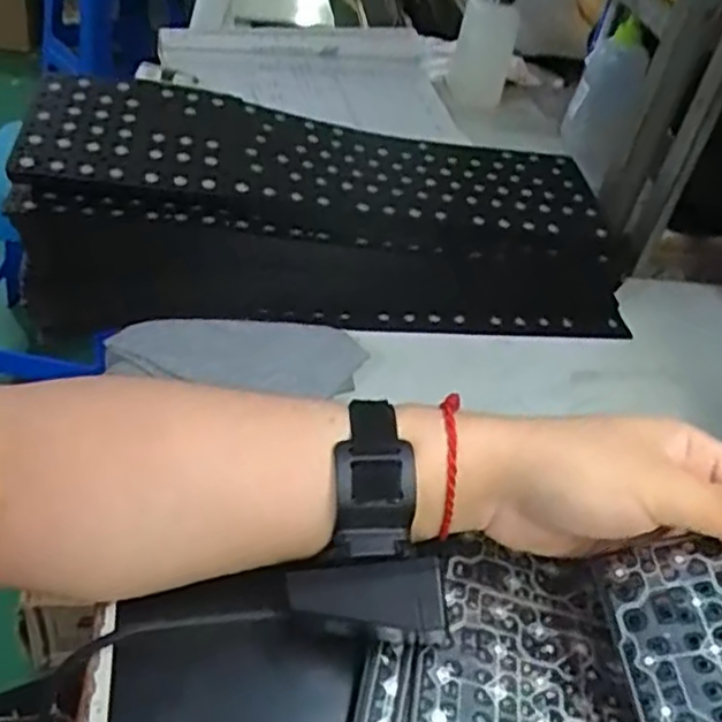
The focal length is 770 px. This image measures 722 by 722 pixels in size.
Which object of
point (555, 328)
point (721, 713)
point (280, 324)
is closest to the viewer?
point (721, 713)

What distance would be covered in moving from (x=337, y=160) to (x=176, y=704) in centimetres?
40.7

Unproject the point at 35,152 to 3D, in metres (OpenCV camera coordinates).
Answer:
(-0.221, -0.141, 0.504)

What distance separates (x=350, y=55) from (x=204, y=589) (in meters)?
0.754

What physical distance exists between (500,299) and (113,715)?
38.6 cm

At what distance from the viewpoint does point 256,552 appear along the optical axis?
353 mm

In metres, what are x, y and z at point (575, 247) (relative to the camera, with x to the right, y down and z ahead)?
(0.164, -0.088, 0.594)

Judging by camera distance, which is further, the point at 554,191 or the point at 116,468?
the point at 554,191

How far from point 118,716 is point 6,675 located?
0.368 meters

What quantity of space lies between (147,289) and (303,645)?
0.276 meters

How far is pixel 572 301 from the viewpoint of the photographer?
59.7 cm

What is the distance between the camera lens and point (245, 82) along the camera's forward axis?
2.711 ft

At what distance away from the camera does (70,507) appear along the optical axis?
33.6 cm

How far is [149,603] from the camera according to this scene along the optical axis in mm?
358

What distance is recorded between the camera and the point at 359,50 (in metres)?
0.935

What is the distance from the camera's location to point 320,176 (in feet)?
1.869

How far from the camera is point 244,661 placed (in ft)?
1.184

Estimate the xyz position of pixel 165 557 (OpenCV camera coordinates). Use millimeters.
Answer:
(-89, 89, 346)

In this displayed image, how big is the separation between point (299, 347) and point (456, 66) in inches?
22.06

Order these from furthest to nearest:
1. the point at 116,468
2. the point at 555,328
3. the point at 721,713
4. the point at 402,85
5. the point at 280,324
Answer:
the point at 402,85, the point at 555,328, the point at 280,324, the point at 116,468, the point at 721,713

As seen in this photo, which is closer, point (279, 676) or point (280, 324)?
point (279, 676)

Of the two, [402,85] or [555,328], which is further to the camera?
[402,85]

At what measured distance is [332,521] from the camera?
350 mm
